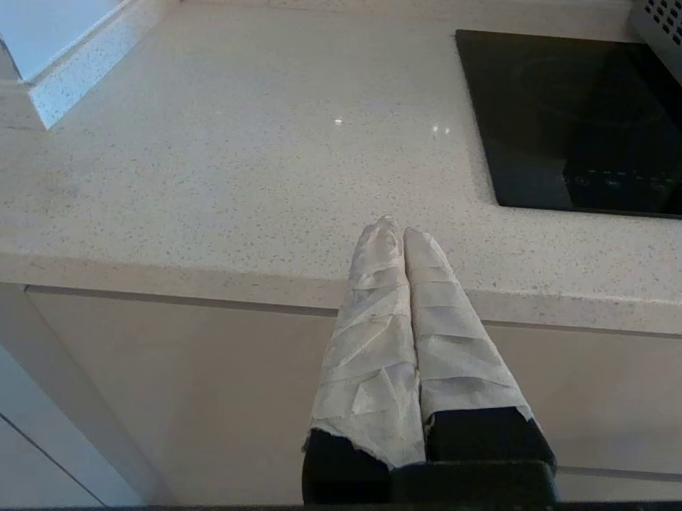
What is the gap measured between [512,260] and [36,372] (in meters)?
0.549

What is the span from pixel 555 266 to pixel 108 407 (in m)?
0.553

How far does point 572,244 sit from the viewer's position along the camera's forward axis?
38.7 cm

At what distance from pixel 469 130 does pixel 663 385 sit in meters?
0.326

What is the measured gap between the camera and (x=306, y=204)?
16.35 inches

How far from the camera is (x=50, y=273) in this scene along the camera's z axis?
38.4cm

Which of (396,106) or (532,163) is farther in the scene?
(396,106)

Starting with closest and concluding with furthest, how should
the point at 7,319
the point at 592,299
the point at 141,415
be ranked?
the point at 592,299 → the point at 7,319 → the point at 141,415

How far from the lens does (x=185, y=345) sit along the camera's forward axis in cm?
45.6

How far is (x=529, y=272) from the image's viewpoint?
1.194ft

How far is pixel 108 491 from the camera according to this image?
0.761 m

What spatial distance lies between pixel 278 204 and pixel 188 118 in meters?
0.177

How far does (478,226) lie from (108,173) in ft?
1.124

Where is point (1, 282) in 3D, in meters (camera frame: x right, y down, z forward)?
(-0.304, 0.024, 0.424)

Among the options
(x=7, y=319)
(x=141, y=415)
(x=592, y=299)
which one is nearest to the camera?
(x=592, y=299)

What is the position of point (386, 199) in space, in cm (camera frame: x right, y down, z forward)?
(4.1, -5.2, 42.3)

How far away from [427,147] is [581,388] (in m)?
0.290

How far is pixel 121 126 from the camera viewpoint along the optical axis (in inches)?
19.41

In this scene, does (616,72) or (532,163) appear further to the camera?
(616,72)

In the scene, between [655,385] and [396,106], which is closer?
[655,385]

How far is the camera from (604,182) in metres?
0.443

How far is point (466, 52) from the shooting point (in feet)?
2.129

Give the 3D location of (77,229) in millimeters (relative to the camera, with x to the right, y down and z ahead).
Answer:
(-217, -21, 389)
